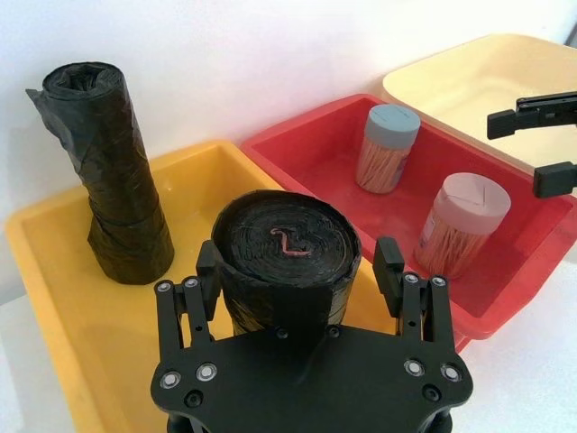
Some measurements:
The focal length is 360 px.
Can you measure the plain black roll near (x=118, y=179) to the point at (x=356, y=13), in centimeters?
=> 28.2 centimeters
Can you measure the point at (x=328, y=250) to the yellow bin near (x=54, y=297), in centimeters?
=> 17.7 centimeters
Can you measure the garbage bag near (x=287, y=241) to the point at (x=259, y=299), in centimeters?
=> 2.3 centimeters
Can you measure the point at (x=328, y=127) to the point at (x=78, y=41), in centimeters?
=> 24.5 centimeters
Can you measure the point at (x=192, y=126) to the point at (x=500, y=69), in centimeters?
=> 54.4 centimeters
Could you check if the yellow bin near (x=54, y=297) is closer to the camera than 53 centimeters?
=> yes
